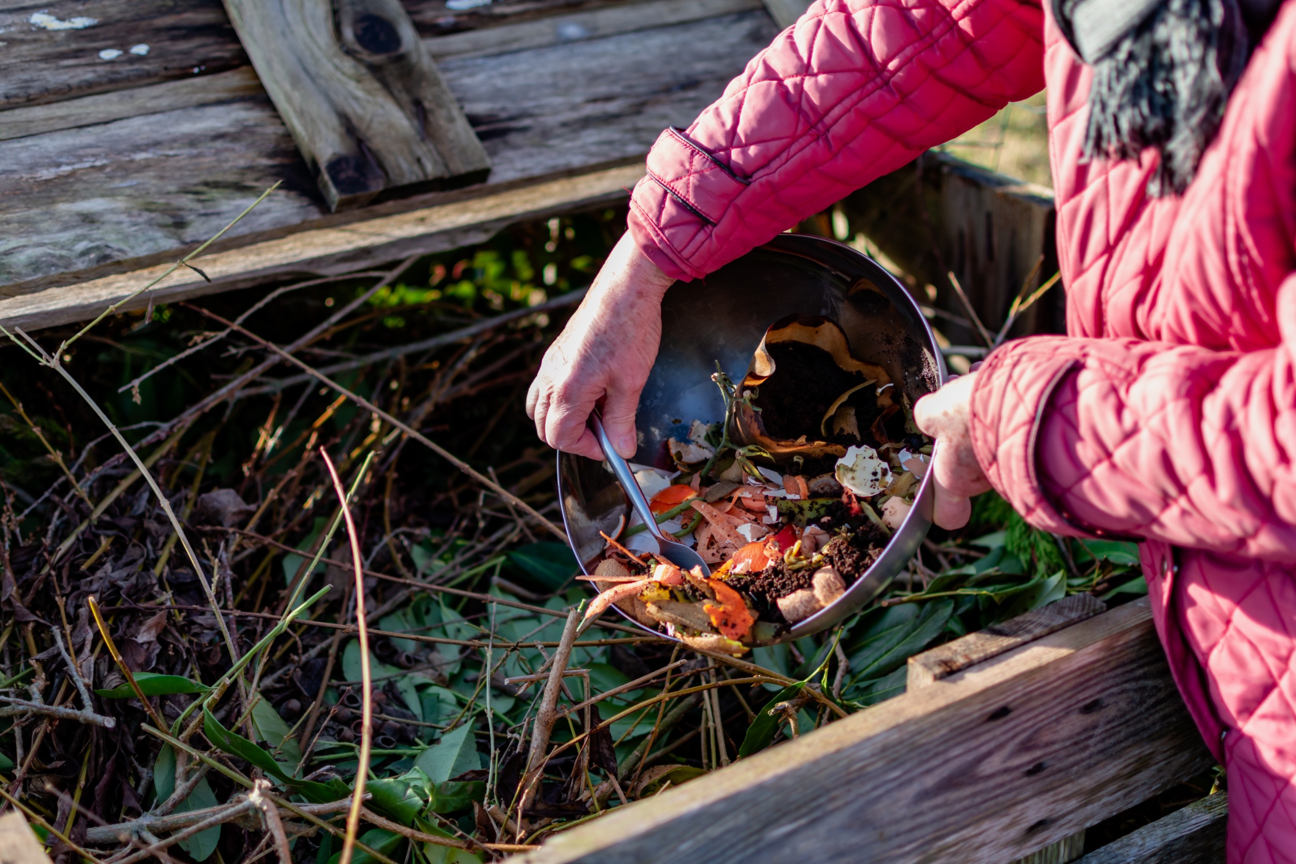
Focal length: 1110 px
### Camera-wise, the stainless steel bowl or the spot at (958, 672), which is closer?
The closer one is the spot at (958, 672).

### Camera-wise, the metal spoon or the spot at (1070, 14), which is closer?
The closer one is the spot at (1070, 14).

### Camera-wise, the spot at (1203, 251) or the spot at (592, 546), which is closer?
The closer one is the spot at (1203, 251).

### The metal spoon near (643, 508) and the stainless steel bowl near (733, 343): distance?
My estimate is 0.159 m.

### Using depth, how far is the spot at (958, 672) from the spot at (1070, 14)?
They're about 0.340 m apart.

